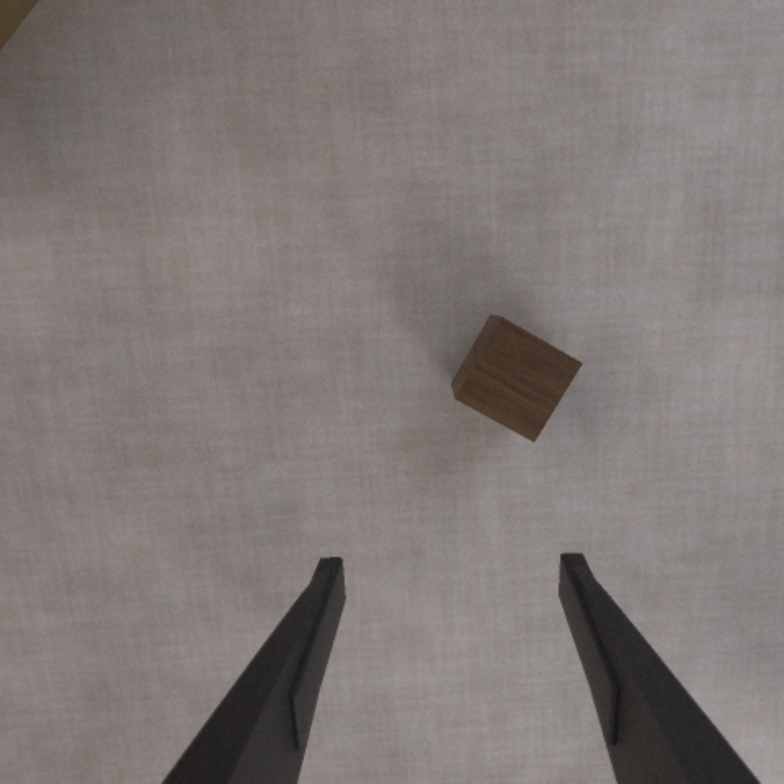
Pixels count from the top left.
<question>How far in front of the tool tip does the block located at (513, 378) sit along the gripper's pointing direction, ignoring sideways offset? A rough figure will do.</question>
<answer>around 39 millimetres</answer>
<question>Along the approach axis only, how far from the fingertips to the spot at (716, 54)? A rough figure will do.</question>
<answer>around 75 millimetres</answer>
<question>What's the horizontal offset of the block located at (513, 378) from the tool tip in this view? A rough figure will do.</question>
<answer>right: 18 millimetres</answer>
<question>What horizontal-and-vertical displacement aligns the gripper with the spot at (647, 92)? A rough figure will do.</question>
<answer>right: 60 millimetres and up: 118 millimetres</answer>
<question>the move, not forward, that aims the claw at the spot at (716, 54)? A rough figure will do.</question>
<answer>right: 80 millimetres and up: 129 millimetres</answer>
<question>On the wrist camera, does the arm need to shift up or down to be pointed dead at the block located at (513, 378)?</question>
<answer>up</answer>
